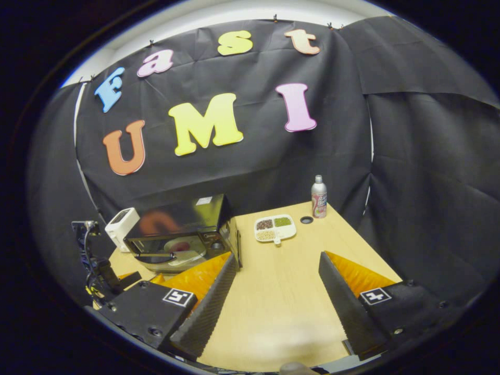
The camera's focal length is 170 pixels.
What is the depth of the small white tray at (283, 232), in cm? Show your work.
Physical span ≈ 16.1 cm
Edges: (254, 233), (295, 226)
Span in pixels = √((295 - 254)² + (233 - 226)²) = 42 px
Distance = focal length × physical span / span in pixels = 170 × 16.1 / 42 = 65.2 cm
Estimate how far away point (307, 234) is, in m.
0.588
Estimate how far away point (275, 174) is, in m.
0.813
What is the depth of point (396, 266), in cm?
70.4
